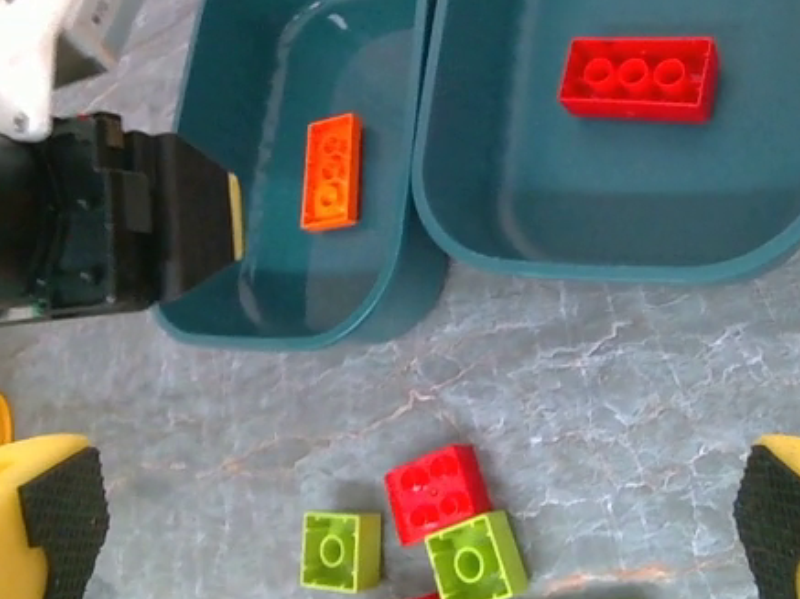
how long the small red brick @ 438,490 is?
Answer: 4.4 centimeters
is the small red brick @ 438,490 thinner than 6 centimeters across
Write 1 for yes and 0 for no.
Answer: 1
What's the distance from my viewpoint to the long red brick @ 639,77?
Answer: 32.0 centimeters
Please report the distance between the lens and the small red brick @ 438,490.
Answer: 31.2 centimeters
